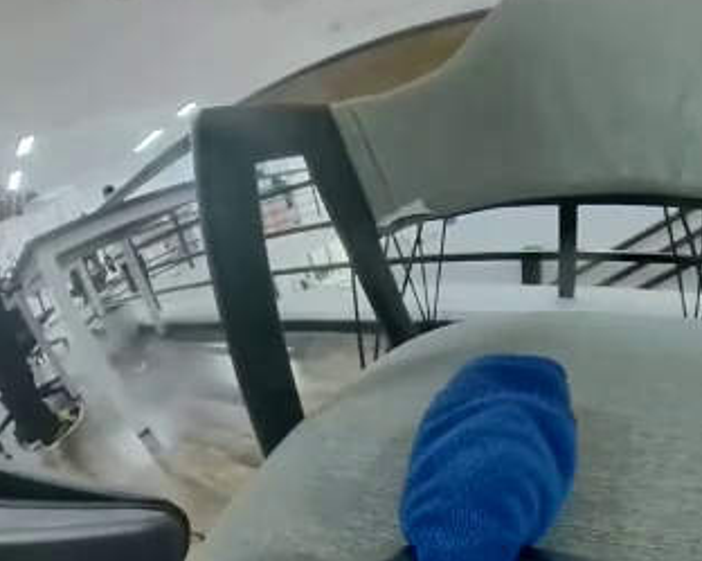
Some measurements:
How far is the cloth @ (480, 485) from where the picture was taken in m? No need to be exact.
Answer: 0.08
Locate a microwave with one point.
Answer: not in the image
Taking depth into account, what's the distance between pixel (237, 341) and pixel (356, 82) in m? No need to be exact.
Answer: 0.49
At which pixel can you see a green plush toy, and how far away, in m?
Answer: no green plush toy visible
